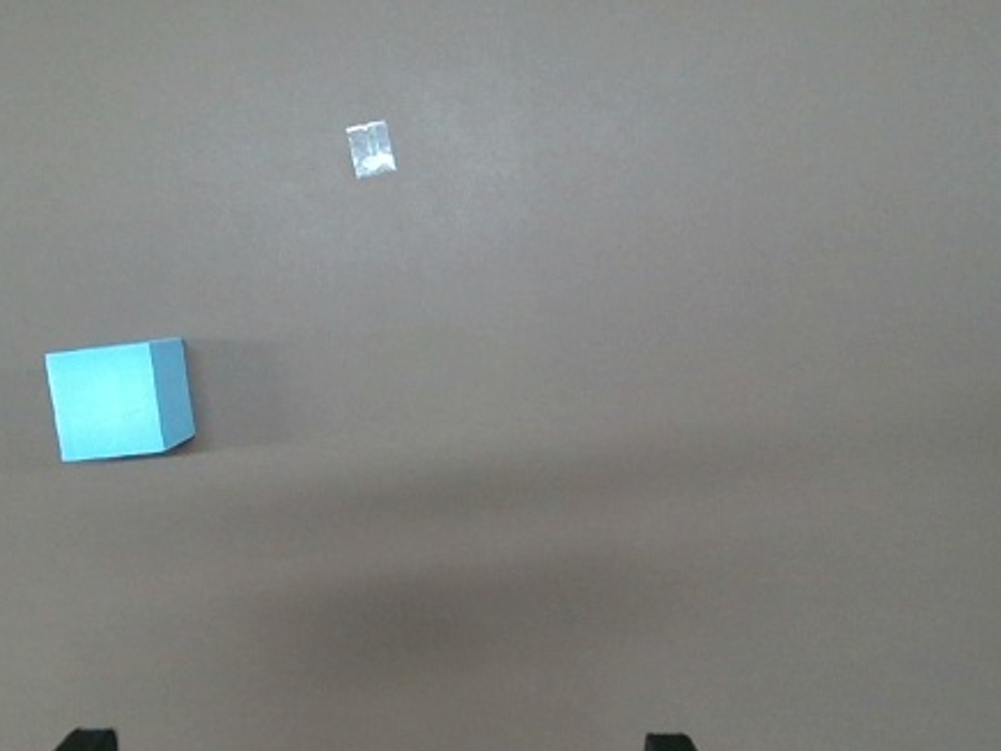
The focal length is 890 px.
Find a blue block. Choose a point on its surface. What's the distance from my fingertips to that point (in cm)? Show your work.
Where the fingertips would meet: pixel (385, 750), depth: about 16.4 cm
Blue block: pixel (120, 398), depth: about 48.3 cm
Forward = object depth - fingertip depth = 48.3 - 16.4 = 31.9 cm
Right of the fingertips: about -16.4 cm
Down from the fingertips: about -7.1 cm
Distance = sqrt(forward^2 + right^2 + down^2) = sqrt(31.9^2 + (-16.4)^2 + (-7.1)^2) = 36.6 cm
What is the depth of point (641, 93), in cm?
51.2
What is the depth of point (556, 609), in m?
0.562
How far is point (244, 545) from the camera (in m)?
0.558
